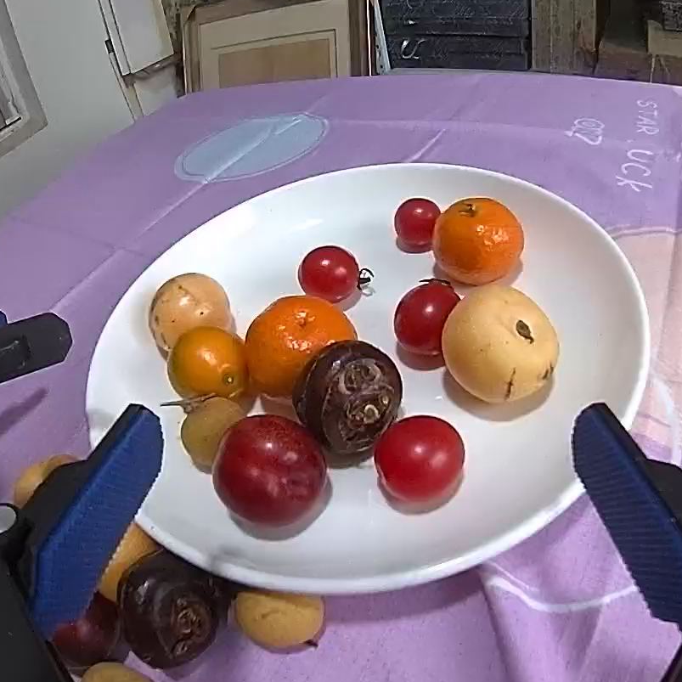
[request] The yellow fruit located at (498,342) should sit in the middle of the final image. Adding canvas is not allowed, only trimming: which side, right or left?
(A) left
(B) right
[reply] A
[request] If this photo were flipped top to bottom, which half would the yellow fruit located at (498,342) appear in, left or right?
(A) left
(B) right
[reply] B
